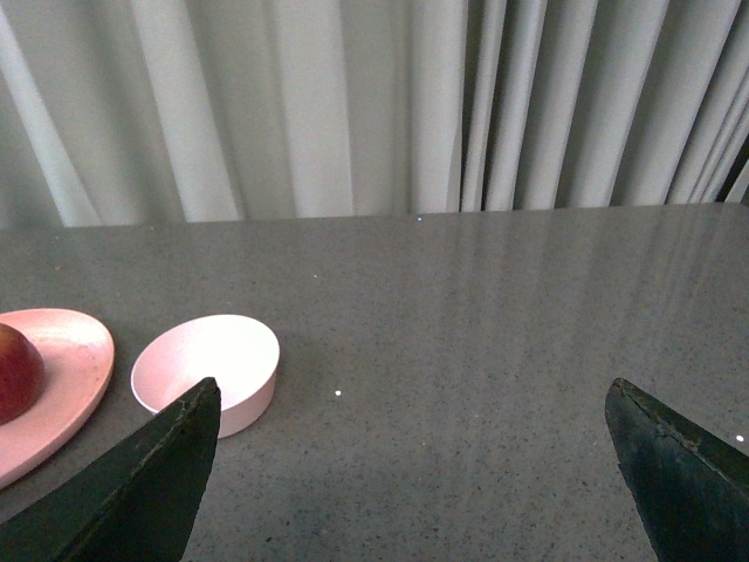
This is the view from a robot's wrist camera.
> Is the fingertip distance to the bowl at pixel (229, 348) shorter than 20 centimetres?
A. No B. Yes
A
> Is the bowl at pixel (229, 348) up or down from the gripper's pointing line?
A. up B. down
B
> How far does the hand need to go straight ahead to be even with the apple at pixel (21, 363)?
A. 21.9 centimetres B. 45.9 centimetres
A
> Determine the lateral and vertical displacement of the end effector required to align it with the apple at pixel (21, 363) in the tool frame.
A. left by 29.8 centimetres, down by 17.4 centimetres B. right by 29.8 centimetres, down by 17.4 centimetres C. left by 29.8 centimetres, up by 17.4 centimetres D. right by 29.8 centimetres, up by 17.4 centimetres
A
